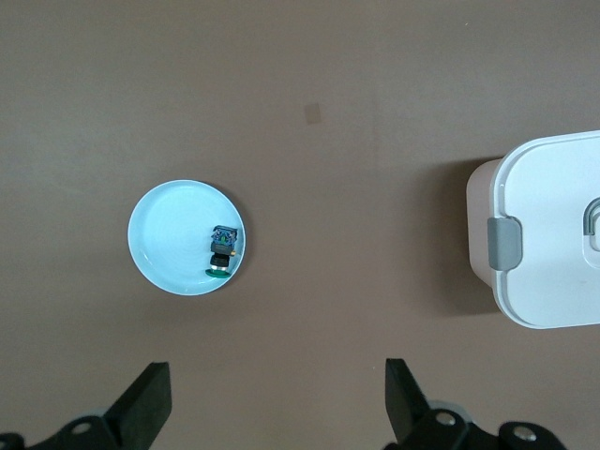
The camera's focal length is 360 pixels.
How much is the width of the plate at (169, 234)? 18.4cm
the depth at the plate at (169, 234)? 58.3cm
